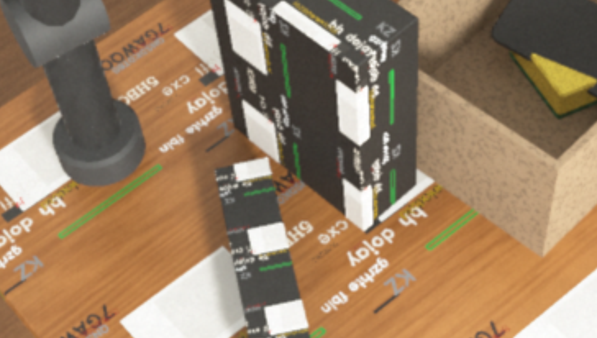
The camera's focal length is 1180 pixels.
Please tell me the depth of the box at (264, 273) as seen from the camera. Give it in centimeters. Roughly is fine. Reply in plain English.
I'd say 94 cm.
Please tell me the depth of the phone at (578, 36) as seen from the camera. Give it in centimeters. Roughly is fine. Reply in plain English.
I'd say 104 cm.
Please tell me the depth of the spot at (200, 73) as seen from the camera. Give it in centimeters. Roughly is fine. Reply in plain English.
I'd say 112 cm.
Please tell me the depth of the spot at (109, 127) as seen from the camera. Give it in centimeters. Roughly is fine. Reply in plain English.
I'd say 102 cm.
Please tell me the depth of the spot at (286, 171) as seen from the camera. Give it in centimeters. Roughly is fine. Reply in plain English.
I'd say 104 cm.
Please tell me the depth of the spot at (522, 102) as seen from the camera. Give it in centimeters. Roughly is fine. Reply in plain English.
I'd say 106 cm.
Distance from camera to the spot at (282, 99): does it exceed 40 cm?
Yep.
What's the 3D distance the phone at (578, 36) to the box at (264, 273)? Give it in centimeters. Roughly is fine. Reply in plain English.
About 34 cm.
